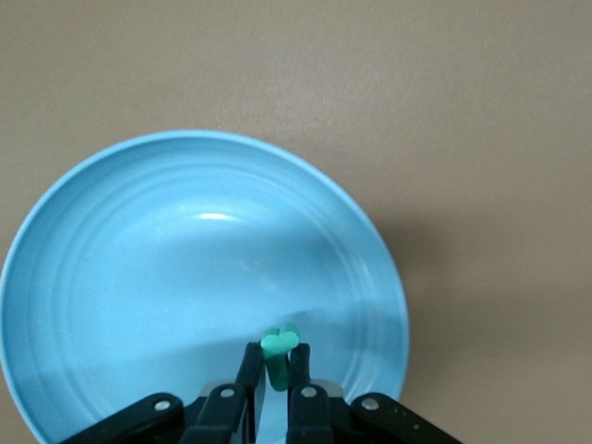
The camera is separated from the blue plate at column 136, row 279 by 19.3 centimetres.
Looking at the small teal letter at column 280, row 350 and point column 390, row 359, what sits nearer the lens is the small teal letter at column 280, row 350.
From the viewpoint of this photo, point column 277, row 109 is 18.4 centimetres away.
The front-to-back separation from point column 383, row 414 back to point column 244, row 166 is 7.1 centimetres.
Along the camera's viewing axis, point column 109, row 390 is 19.8 centimetres out.
